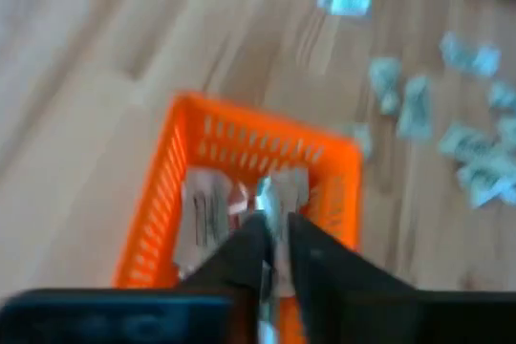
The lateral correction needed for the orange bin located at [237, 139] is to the left.
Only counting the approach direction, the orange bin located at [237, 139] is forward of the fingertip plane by 0.092 metres.
